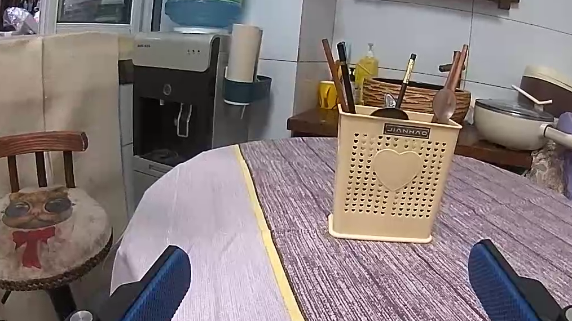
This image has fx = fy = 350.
If I flick the cat cushion @ (40,237) sideways toward whichever left-or-right border of the image is farthest, does it go left or right? right
After the wrist spins the camera 180 degrees about its viewing axis, where does the cream perforated utensil holder @ (391,163) appear, left or right? left
